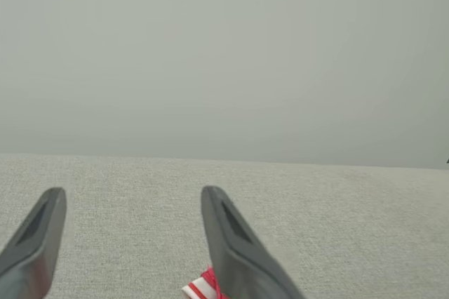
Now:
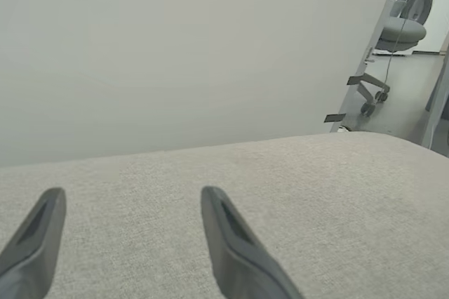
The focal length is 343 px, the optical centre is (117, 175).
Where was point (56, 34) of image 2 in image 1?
[198, 61]
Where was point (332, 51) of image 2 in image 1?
out of view
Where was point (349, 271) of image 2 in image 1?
[432, 263]
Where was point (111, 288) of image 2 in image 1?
hidden
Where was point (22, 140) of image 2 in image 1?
[155, 143]
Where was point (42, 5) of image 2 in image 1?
[191, 39]
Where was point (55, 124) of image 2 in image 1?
[184, 133]
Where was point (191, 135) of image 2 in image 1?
[303, 157]
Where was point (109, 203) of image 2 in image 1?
[237, 188]
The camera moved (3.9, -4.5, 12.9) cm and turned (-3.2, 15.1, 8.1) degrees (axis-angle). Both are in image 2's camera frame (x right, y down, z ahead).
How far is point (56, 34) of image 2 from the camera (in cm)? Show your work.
Same point in image 1: (198, 61)
Lens distortion: small
Corrected for the turn = (198, 61) rotated by (3.2, -15.1, -8.1) degrees = (89, 38)
Parallax in x = 89 - 56 = 33 px
Pixels from centre = 89 - 117 = -28 px
Depth = (focal length · move right - pixels from centre · move ahead) / parallax = (343 · 3.9 - (-28) · 12.9) / 33 = (1337.7 - (-361.2)) / 33 = 1698.9 / 33 = 51.5 cm
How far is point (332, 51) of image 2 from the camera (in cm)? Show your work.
Same point in image 1: out of view, so can't triangulate
Depth by eye ≈ 69.0 cm
